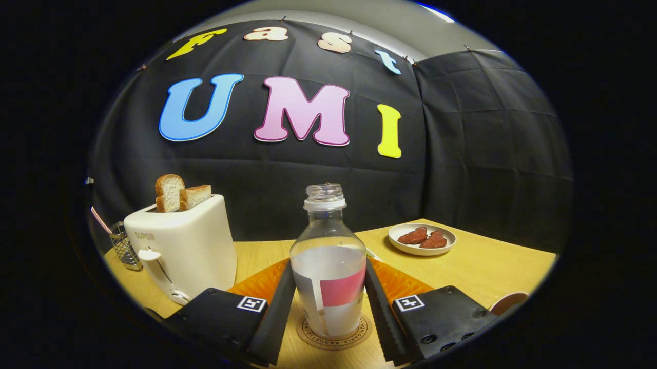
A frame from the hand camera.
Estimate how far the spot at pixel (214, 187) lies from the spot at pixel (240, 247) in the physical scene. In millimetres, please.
220 mm

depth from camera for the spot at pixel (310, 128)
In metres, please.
0.557 m

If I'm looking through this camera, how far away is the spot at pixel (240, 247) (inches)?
14.9 in

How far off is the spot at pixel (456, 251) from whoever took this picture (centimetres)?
34.5 cm

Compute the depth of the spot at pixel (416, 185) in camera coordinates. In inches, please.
36.1 in

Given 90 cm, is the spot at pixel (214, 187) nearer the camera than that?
Yes

